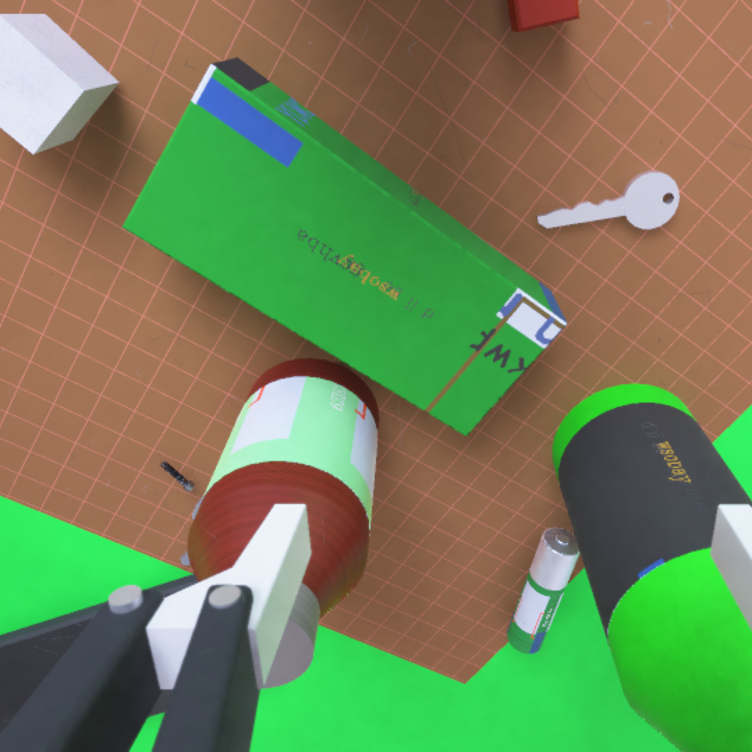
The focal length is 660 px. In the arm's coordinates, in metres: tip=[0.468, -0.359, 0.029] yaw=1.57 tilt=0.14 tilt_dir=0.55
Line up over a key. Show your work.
Key: at (631, 205)
Going straight down, the gripper lands at: (471, 322)
Error right in the image ≈ 0.058 m
Error up in the image ≈ 0.030 m
Image right, in the arm's axes = (cos(yaw), sin(yaw)) = (cos(1.57), sin(1.57)) = (0.001, 1.000)
Image up, in the arm's axes = (-sin(yaw), cos(yaw)) = (-1.000, 0.001)
Move = error right · image right + error up · image up = 0.058 · (0.001, 1.000) + 0.030 · (-1.000, 0.001) = (-0.030, 0.058) m
Target = tip + move = (0.468, -0.359) + (-0.030, 0.058) = (0.438, -0.301) m
Length of the move = √((-0.030)² + 0.058²) = 0.065 m
Lined up before moving (within 0.02 m)? 0.065 ≥ 0.02, so no
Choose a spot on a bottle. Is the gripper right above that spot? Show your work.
Bottle: at (295, 460)
Going straight down, the gripper lands at: (471, 322)
Error right in the image ≈ -0.056 m
Error up in the image ≈ -0.028 m
Image right, in the arm's axes = (cos(yaw), sin(yaw)) = (cos(1.57), sin(1.57)) = (0.001, 1.000)
Image up, in the arm's axes = (-sin(yaw), cos(yaw)) = (-1.000, 0.001)
Move = error right · image right + error up · image up = -0.056 · (0.001, 1.000) + (-0.028) · (-1.000, 0.001) = (0.028, -0.056) m
Target = tip + move = (0.468, -0.359) + (0.028, -0.056) = (0.496, -0.415) m
Length of the move = √(0.028² + (-0.056)²) = 0.063 m
Lined up (within 0.02 m)? 0.063 ≥ 0.02, so no
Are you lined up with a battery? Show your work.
Battery: at (543, 589)
Going straight down, the gripper lands at: (471, 322)
Error right in the image ≈ 0.034 m
Error up in the image ≈ -0.141 m
Image right, in the arm's axes = (cos(yaw), sin(yaw)) = (cos(1.57), sin(1.57)) = (0.001, 1.000)
Image up, in the arm's axes = (-sin(yaw), cos(yaw)) = (-1.000, 0.001)
Move = error right · image right + error up · image up = 0.034 · (0.001, 1.000) + (-0.141) · (-1.000, 0.001) = (0.141, 0.034) m
Target = tip + move = (0.468, -0.359) + (0.141, 0.034) = (0.609, -0.325) m
Length of the move = √(0.141² + 0.034²) = 0.145 m
Lined up (within 0.02 m)? 0.145 ≥ 0.02, so no
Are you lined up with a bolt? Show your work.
Bolt: at (178, 476)
Going straight down, the gripper lands at: (471, 322)
Error right in the image ≈ -0.120 m
Error up in the image ≈ -0.079 m
Image right, in the arm's axes = (cos(yaw), sin(yaw)) = (cos(1.57), sin(1.57)) = (0.001, 1.000)
Image up, in the arm's axes = (-sin(yaw), cos(yaw)) = (-1.000, 0.001)
Move = error right · image right + error up · image up = -0.120 · (0.001, 1.000) + (-0.079) · (-1.000, 0.001) = (0.079, -0.120) m
Target = tip + move = (0.468, -0.359) + (0.079, -0.120) = (0.547, -0.479) m
Length of the move = √(0.079² + (-0.120)²) = 0.144 m
Lined up (within 0.02 m)? 0.144 ≥ 0.02, so no
